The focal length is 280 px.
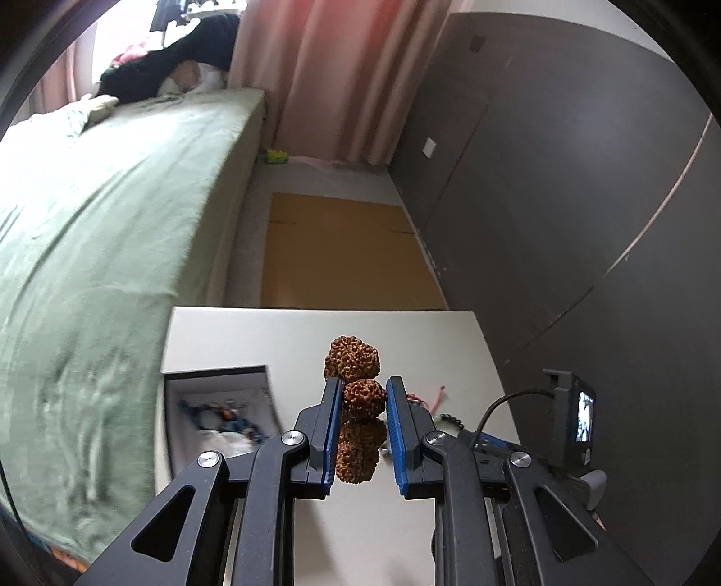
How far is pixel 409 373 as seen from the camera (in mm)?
330

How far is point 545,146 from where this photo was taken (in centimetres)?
54.6

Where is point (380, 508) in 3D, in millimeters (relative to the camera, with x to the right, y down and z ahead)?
(18, 196, 229)

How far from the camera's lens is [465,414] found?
0.315 meters

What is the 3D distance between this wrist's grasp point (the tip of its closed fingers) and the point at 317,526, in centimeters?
18.8

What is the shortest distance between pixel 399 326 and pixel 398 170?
137.9cm

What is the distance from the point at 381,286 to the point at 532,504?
96.7cm

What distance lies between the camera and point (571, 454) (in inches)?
5.57

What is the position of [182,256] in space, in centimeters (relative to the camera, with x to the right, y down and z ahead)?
(-27.0, -8.4, 34.8)

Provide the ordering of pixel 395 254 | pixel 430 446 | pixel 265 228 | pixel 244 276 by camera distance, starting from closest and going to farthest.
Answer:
pixel 430 446, pixel 244 276, pixel 265 228, pixel 395 254

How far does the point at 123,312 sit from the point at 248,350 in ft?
0.622

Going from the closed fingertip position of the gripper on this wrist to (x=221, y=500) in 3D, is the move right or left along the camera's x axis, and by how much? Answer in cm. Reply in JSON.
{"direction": "left", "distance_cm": 3.8}

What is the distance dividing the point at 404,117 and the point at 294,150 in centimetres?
65.2

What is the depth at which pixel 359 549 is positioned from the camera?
7.74 inches

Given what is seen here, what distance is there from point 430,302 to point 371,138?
1.026 m

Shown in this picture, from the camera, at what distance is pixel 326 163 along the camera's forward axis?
4.797ft

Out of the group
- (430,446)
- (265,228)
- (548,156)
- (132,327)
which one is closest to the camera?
(430,446)

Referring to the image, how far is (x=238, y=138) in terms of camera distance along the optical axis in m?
0.639

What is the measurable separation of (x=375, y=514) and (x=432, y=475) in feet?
0.721

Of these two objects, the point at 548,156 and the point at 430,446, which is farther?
the point at 548,156

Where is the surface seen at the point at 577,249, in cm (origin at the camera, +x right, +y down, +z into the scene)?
(51.8, -15.2, 50.7)

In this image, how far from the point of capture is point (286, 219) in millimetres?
1091

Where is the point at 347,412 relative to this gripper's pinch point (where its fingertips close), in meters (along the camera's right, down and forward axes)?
(-0.006, 0.009, -0.013)

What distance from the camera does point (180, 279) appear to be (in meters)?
0.331

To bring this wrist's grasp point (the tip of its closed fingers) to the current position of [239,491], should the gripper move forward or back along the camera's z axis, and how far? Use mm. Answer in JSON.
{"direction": "back", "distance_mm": 68}

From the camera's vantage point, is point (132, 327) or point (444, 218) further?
point (444, 218)

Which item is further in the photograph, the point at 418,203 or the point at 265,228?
the point at 418,203
